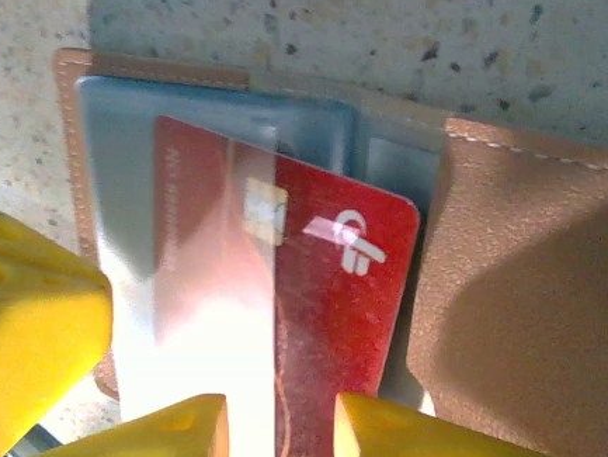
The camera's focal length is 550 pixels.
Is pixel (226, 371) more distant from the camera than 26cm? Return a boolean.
false
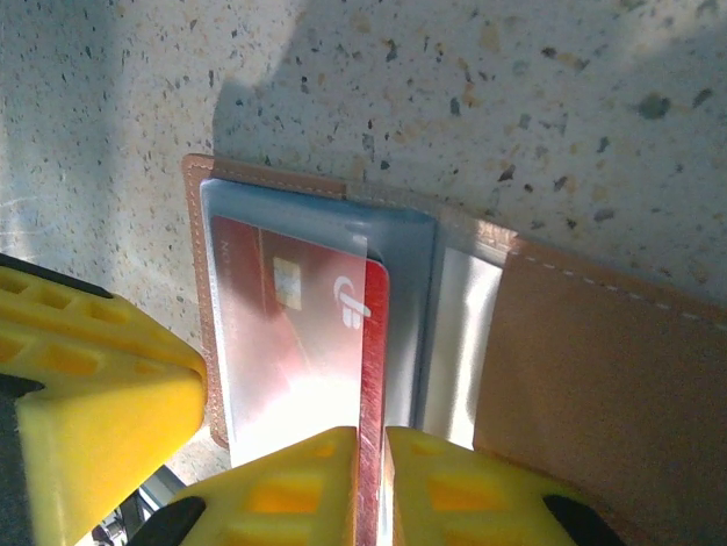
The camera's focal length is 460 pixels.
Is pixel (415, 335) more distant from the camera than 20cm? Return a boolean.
false
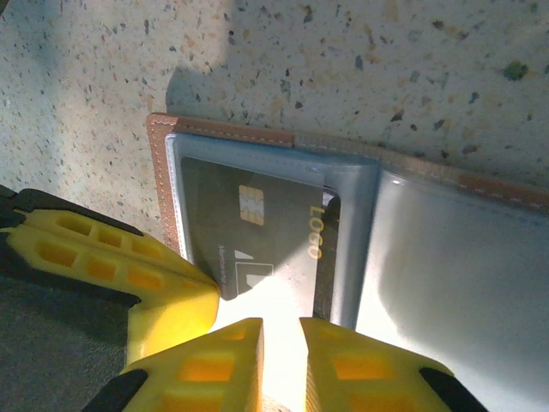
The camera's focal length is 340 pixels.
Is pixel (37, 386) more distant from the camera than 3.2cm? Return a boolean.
true
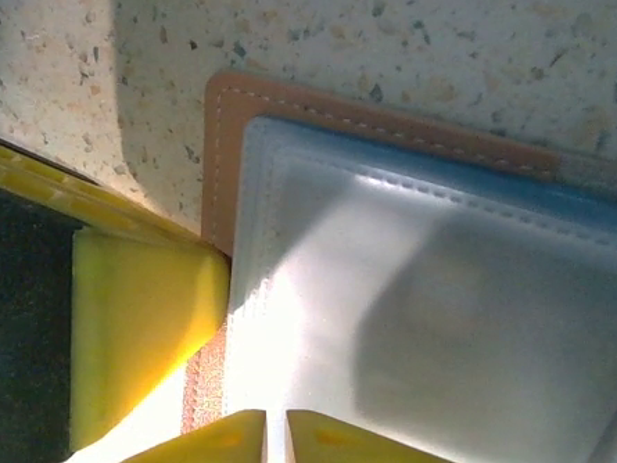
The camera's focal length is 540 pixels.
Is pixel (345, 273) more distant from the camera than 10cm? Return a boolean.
false
